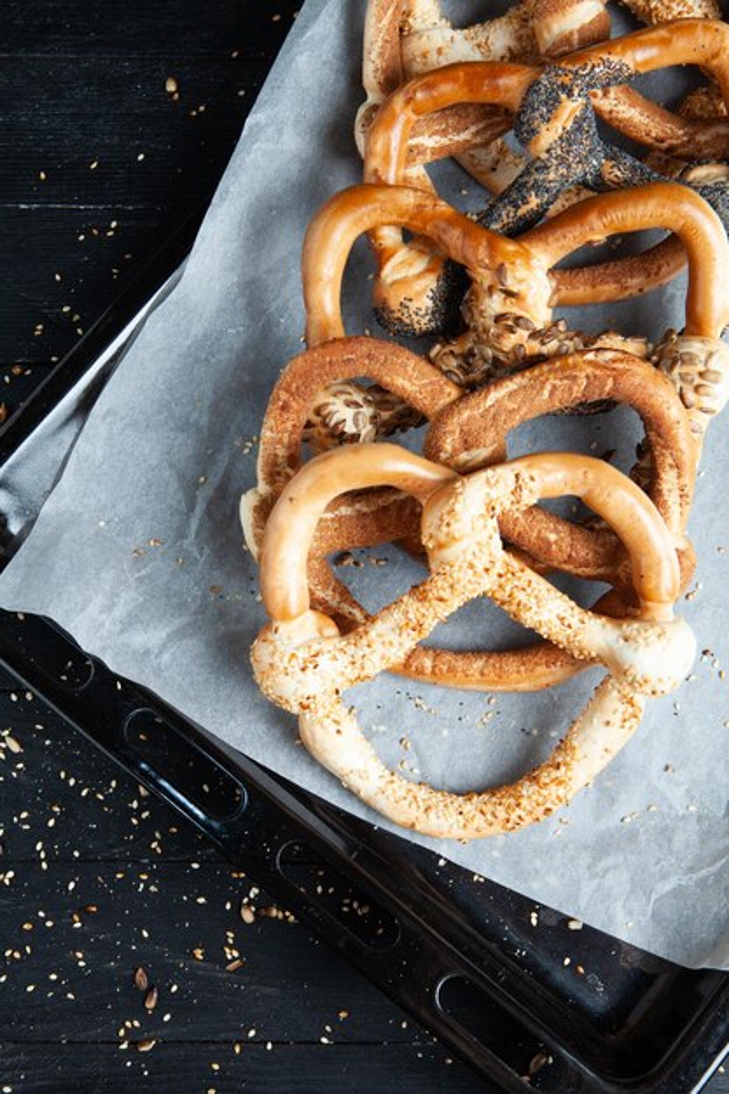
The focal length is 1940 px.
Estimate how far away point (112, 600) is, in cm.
70.6
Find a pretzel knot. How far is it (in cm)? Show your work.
Pixel: (455, 581)
Edge pixels: (263, 630), (686, 626)
Size in pixels = √((686 − 263)² + (630 − 626)²) = 423 px
Real size ≈ 14.3 cm
Depth = focal length × real size ÷ size in pixels = 1940 × 14.3 ÷ 423 = 65.6 cm
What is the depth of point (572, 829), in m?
0.697
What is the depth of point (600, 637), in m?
0.657
